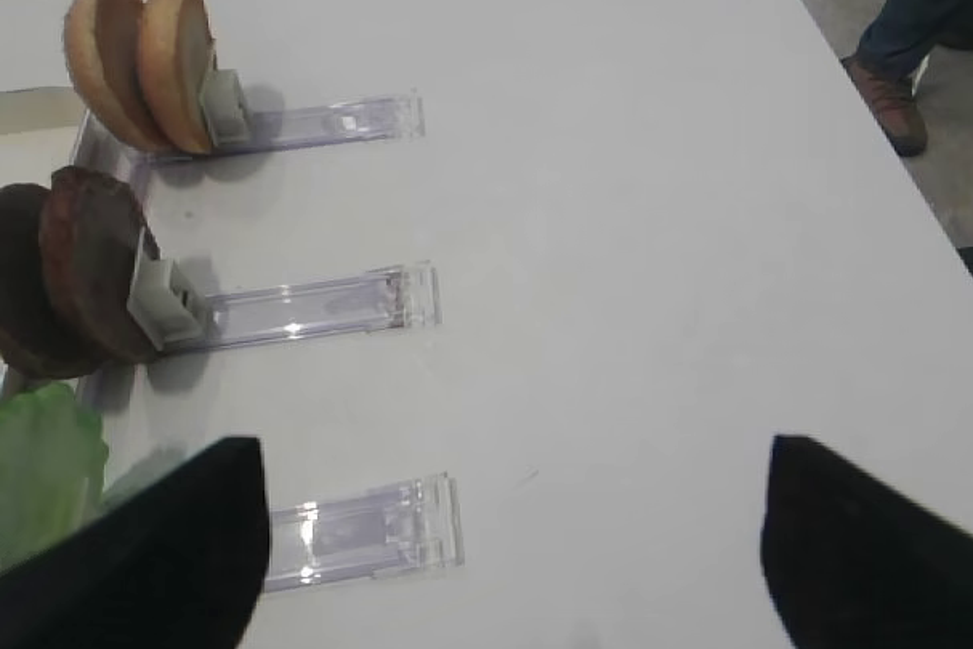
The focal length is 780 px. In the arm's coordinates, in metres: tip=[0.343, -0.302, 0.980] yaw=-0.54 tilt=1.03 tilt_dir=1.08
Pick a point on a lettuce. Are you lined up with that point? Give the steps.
Lettuce: pixel (44, 462)
Spot straight below the gripper: below the image
Error right in the image ≈ -0.176 m
Error up in the image ≈ 0.076 m
Image right, in the arm's axes = (cos(yaw), sin(yaw)) = (cos(-0.54), sin(-0.54)) = (0.858, -0.514)
Image up, in the arm's axes = (-sin(yaw), cos(yaw)) = (0.514, 0.858)
Move = error right × image right + error up × image up = -0.176 × (0.858, -0.514) + 0.076 × (0.514, 0.858) = (-0.112, 0.156) m
Target = tip + move = (0.343, -0.302) + (-0.112, 0.156) = (0.231, -0.146) m
Distance to move = √((-0.112)² + 0.156²) = 0.192 m
Lined up (within 0.02 m)? 0.192 ≥ 0.02, so no
